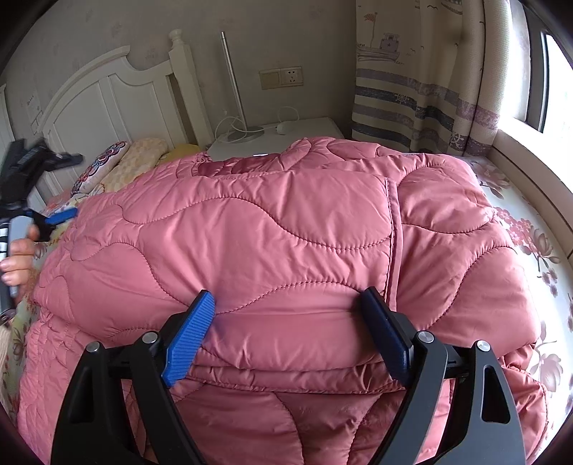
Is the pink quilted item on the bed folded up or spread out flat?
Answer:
It is folded up into a thick, puffy bundle.
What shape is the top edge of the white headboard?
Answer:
Curved, sloping down to one side
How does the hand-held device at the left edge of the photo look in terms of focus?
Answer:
Blurry
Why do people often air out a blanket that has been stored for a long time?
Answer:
Airing it out helps remove musty smells and dampness.
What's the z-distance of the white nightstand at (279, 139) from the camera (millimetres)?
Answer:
734
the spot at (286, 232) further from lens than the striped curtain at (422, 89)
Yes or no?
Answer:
no
